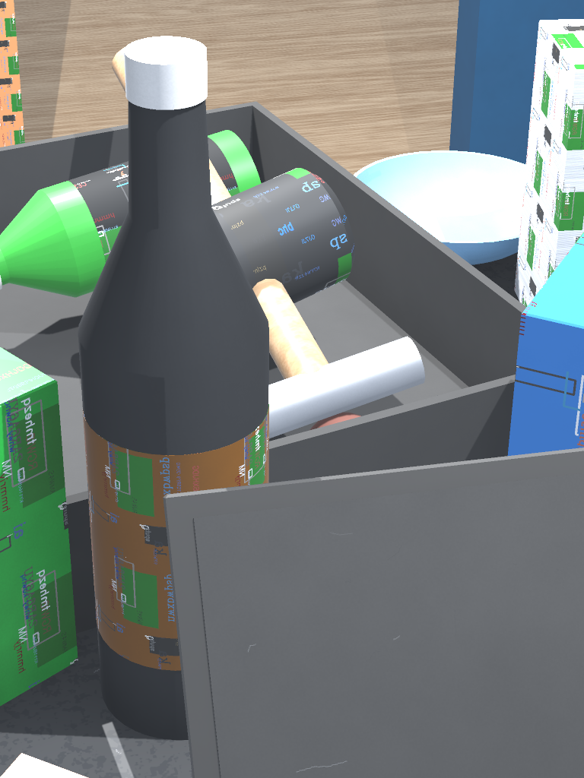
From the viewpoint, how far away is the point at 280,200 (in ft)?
2.996

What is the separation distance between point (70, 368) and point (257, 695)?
1.459ft

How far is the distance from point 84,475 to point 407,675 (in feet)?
1.137

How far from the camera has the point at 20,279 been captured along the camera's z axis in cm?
98.3

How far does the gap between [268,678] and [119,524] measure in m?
0.122

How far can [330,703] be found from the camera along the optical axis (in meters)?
0.579

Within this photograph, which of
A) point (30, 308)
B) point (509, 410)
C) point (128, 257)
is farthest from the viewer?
point (30, 308)

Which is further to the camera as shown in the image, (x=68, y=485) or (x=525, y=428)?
(x=68, y=485)

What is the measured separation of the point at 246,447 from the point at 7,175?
0.494 m

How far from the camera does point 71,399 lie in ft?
3.138

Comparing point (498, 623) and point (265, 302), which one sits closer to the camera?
point (498, 623)

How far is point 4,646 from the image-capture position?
28.55 inches

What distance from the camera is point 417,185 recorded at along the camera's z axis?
3.873ft

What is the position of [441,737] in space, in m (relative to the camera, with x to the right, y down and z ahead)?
(0.053, 0.124, 0.586)

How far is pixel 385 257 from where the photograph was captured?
1.029 m

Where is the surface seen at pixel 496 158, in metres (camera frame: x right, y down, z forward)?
(0.146, -0.165, 1.177)

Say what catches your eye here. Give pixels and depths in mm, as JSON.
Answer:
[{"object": "bottle", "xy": [164, 380], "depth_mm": 626}]

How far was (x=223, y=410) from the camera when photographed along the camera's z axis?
25.22 inches
